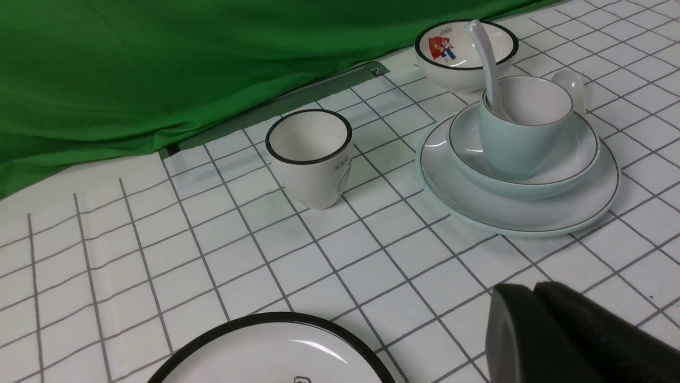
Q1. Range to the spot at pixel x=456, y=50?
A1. 59.2 centimetres

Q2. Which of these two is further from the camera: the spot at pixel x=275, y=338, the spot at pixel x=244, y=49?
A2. the spot at pixel x=244, y=49

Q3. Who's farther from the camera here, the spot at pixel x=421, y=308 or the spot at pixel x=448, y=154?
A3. the spot at pixel x=448, y=154

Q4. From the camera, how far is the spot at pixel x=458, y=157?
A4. 41.8 centimetres

